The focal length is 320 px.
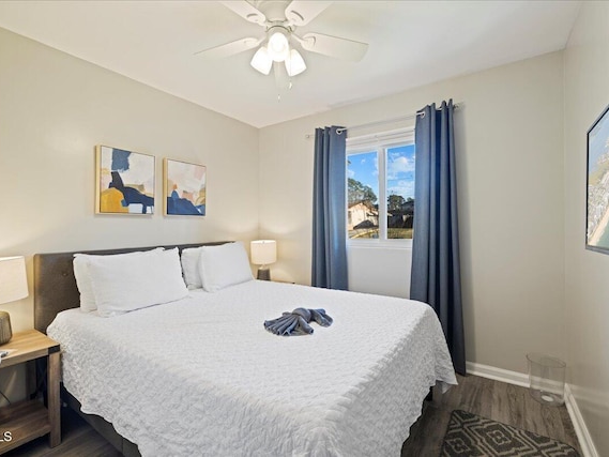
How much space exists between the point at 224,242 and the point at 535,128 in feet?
10.1

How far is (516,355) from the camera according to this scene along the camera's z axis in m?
2.52

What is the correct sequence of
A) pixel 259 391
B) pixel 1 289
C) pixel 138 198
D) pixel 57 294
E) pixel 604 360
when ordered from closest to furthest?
pixel 259 391
pixel 604 360
pixel 1 289
pixel 57 294
pixel 138 198

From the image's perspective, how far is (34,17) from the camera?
2090 millimetres

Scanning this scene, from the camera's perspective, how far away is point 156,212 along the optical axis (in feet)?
9.97

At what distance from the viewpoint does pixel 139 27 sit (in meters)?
2.16

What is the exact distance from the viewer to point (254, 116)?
3.74 metres

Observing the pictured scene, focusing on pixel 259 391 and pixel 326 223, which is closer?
pixel 259 391

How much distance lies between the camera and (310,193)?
3695 mm

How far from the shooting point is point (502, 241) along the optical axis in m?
2.56

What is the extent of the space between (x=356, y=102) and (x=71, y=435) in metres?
3.49

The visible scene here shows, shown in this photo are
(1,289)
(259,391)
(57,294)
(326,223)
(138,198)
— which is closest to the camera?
(259,391)

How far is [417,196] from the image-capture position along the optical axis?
2869mm

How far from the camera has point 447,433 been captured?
1973 mm

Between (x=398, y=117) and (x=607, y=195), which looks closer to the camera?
(x=607, y=195)

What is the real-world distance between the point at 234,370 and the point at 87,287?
1483 millimetres

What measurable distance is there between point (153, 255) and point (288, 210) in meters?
1.70

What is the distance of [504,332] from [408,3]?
8.22ft

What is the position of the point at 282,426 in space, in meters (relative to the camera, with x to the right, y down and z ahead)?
(-0.08, 0.69, 1.12)

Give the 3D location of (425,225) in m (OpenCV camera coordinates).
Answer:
(1.07, -0.03, 2.79)

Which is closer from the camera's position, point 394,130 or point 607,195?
point 607,195

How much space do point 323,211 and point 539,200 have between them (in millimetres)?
1919

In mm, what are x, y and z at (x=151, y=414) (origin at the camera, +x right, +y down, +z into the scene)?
(-690, 843, 1488)
